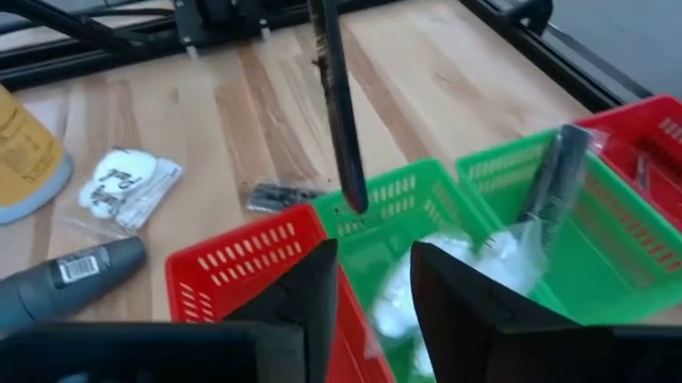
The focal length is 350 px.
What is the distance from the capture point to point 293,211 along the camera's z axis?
261mm

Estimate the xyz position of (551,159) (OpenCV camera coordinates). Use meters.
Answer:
(0.176, -0.029, 0.289)

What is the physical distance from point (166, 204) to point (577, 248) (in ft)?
1.252

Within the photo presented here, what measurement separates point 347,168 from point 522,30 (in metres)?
0.471

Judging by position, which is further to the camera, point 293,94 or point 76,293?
point 293,94

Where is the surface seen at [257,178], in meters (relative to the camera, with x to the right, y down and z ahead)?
(-0.088, -0.015, 0.357)

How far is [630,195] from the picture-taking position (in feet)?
0.854

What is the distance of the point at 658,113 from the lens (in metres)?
0.328

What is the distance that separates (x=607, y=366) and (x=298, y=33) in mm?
549

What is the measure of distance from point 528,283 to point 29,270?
35.3cm

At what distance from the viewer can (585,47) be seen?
6.497ft

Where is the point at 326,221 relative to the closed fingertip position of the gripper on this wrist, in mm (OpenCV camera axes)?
(-23, 5, 174)

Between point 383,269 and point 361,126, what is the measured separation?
0.175 m

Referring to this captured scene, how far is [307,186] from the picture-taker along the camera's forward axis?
1.143 ft

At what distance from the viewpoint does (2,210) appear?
12.60 inches

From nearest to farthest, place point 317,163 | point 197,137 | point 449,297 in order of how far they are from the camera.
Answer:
point 449,297 < point 317,163 < point 197,137

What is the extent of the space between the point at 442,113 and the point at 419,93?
0.142ft

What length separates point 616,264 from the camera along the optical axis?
0.282 metres

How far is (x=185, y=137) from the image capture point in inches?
15.58

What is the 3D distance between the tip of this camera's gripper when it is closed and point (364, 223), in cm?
19.8

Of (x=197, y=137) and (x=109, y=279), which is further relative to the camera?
(x=197, y=137)

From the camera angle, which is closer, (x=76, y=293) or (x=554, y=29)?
(x=76, y=293)

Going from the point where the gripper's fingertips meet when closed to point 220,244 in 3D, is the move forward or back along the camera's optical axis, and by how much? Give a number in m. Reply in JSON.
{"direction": "forward", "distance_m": 0.145}

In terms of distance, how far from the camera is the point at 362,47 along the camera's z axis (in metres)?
0.486

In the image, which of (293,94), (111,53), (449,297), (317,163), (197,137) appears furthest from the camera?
(111,53)

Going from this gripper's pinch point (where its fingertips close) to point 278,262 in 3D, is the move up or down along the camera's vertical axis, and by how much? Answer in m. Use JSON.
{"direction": "down", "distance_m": 0.040}

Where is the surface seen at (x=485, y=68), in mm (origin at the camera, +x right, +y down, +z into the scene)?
(187, -163, 448)
